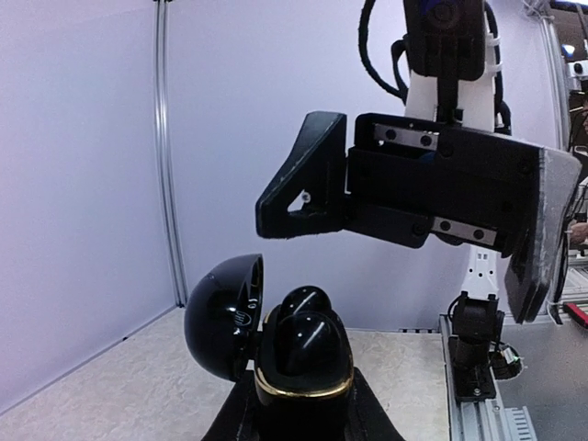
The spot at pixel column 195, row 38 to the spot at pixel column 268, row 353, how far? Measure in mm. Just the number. 941
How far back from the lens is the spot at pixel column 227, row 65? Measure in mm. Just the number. 771
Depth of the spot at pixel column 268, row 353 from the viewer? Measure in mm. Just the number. 70
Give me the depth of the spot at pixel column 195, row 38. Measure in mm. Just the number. 786
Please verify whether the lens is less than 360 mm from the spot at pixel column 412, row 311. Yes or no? No.
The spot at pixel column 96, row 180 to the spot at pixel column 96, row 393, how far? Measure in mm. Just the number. 471
